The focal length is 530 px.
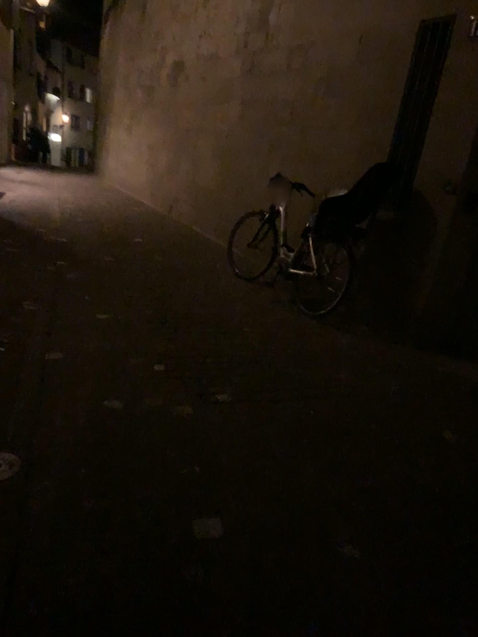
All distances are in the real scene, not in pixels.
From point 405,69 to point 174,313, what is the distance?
8.78 ft

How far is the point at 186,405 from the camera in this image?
280 cm

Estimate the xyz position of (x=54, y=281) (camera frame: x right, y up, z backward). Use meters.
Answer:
(-1.57, 0.26, -4.54)

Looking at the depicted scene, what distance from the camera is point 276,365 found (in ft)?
11.1

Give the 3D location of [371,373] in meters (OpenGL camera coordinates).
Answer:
(0.86, -0.40, -3.44)

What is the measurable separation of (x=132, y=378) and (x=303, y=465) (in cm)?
115

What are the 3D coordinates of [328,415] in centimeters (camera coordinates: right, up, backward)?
(48, -56, -284)

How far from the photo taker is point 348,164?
479 cm

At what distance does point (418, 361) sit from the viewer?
12.3 ft

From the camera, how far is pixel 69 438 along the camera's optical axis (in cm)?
238

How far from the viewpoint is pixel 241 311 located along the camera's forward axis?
4340mm

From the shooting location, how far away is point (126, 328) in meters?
3.72

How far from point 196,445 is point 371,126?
10.9ft

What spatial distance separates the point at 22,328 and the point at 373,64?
3.47m

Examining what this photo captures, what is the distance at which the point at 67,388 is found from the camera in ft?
9.22

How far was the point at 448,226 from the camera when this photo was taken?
378 centimetres
